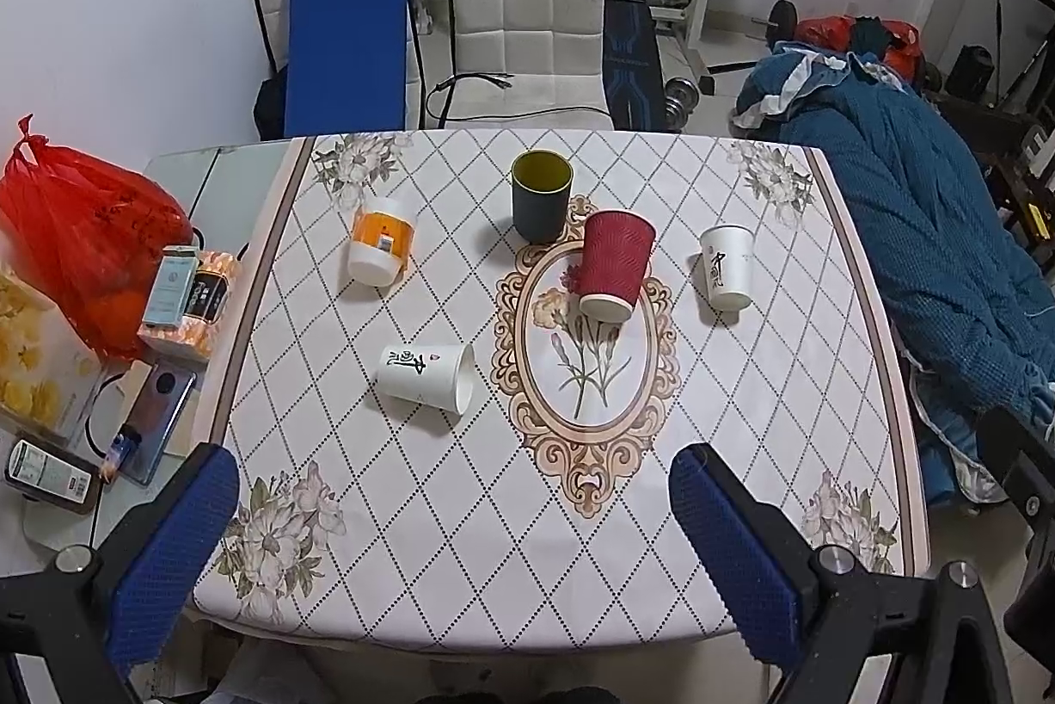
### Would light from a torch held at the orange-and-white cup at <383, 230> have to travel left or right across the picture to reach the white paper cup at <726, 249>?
Right

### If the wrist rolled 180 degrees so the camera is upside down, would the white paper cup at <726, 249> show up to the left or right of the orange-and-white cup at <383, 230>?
Left

